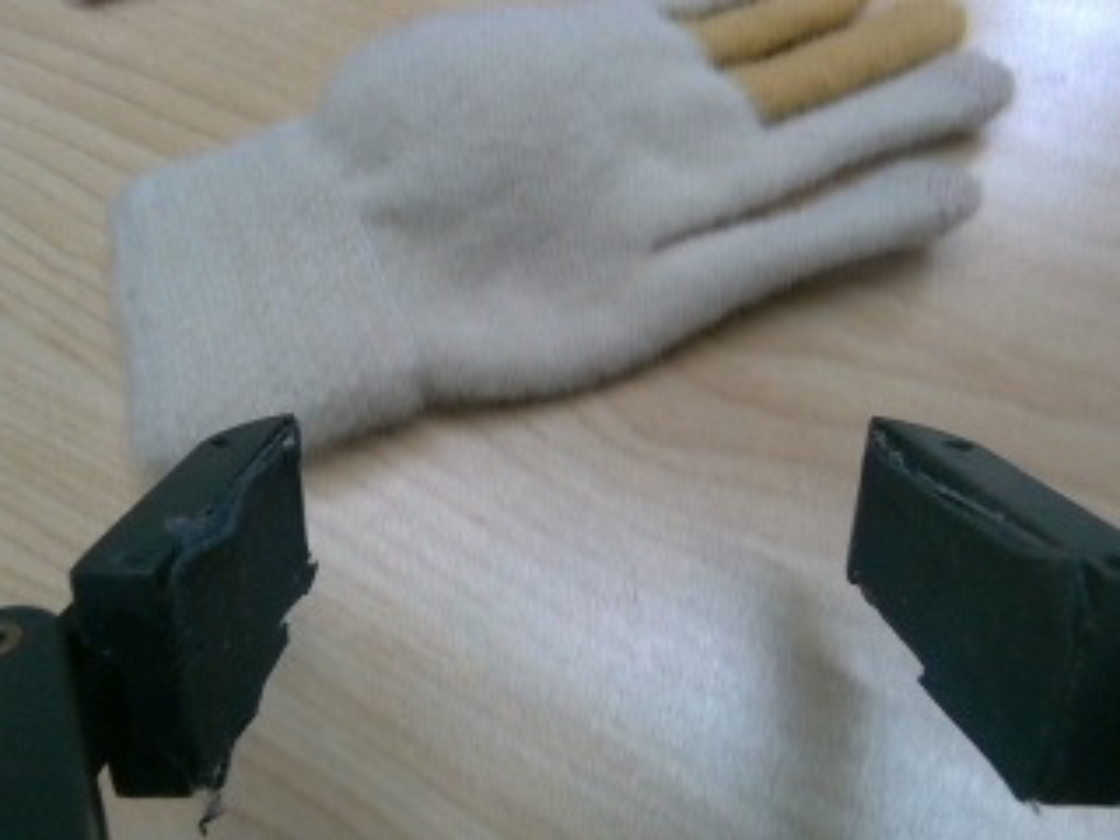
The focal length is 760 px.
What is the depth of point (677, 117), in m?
0.161
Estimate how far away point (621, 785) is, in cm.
11.2
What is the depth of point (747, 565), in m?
0.127
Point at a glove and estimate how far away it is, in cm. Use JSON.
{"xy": [544, 190], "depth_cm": 15.4}
